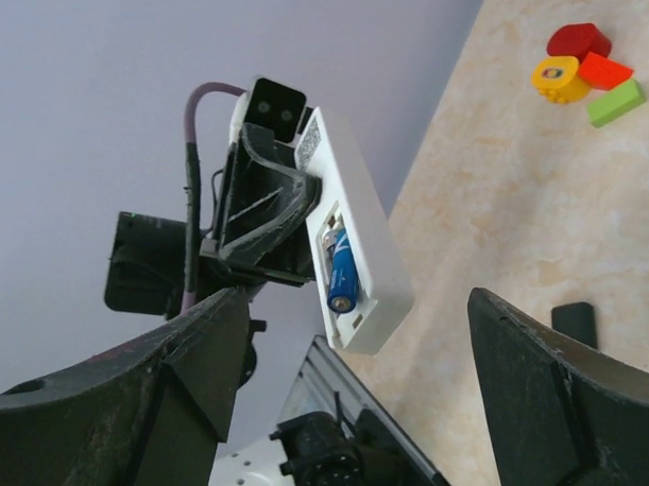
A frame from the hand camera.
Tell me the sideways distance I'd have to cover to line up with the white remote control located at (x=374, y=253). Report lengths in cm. right 0.7 cm
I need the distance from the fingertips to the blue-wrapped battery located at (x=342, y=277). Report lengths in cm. roughly 2.1 cm
